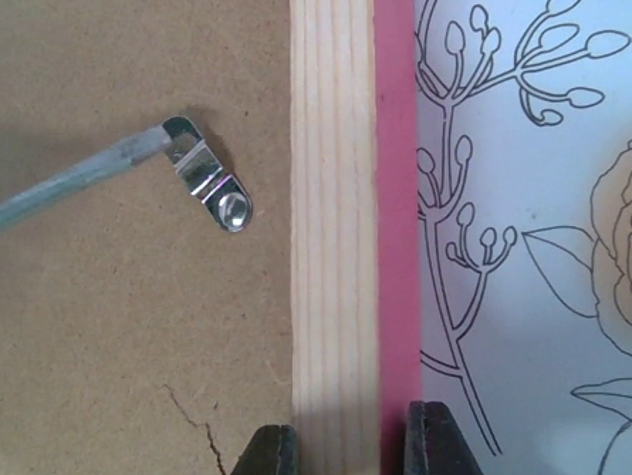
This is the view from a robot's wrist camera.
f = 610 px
Relative to the camera, point (590, 361) sits at a depth of 0.091 meters.
Relative to the camera, point (631, 2) sits at a depth of 0.091 meters.
Relative to the camera, point (87, 376) sits at a depth of 0.119 meters.
Relative to the camera, point (118, 90) sits at a depth of 0.120 meters.
Relative to the camera, point (561, 157) sits at a depth of 0.094 meters.
Relative to the camera, point (418, 373) sits at a depth of 0.100 meters.
In the real scene, point (561, 157) and point (631, 2) are separated by 0.025 meters, point to point.
In camera coordinates, point (40, 351) has a depth of 0.125 meters.
